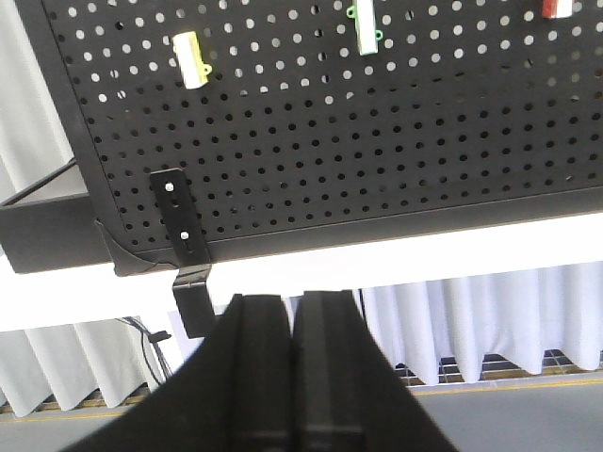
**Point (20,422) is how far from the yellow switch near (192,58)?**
64.8 inches

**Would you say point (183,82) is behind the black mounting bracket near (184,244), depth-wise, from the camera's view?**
no

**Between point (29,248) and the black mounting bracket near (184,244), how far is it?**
6.9 inches

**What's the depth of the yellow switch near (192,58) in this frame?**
13.5 inches

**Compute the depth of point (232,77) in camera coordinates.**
14.3 inches

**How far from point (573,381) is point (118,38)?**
55.4 inches

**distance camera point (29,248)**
18.7 inches

